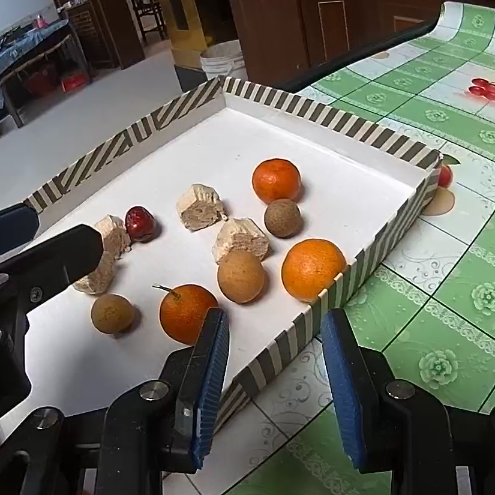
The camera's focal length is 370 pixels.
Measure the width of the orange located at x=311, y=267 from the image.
Somewhere near 3.3 cm.
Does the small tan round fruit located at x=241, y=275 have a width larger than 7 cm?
No
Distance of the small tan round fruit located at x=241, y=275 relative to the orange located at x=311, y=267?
Estimated: 3.8 cm.
